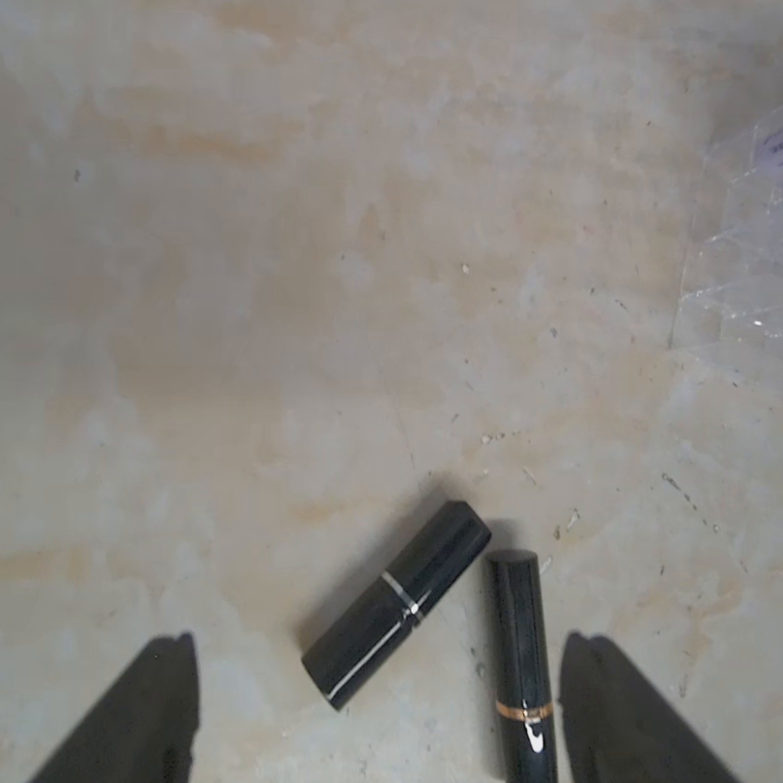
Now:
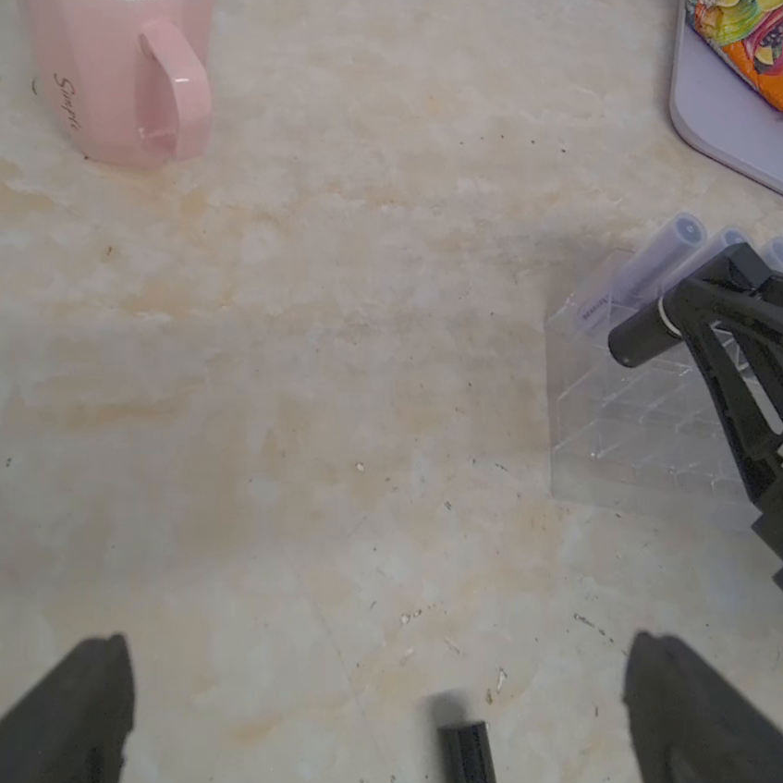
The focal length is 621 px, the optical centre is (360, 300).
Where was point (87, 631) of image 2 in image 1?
[152, 376]
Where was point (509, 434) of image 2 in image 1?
[639, 268]
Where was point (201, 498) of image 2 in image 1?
[286, 264]
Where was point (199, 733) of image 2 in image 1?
[259, 500]
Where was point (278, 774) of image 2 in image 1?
[334, 555]
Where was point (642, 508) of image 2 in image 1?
[763, 381]
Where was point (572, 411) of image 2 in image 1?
[715, 259]
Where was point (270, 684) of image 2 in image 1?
[337, 469]
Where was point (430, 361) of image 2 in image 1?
[566, 165]
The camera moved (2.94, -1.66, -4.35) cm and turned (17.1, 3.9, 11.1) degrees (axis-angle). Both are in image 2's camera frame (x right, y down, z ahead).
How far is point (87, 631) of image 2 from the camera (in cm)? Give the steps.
Match in image 1: (152, 376)
Lens distortion: small, but non-square pixels can throw off triangulation
Estimated depth ≈ 22.9 cm
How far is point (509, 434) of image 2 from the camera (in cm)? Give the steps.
Match in image 1: (639, 268)
Lens distortion: small, but non-square pixels can throw off triangulation
Estimated depth ≈ 31.4 cm
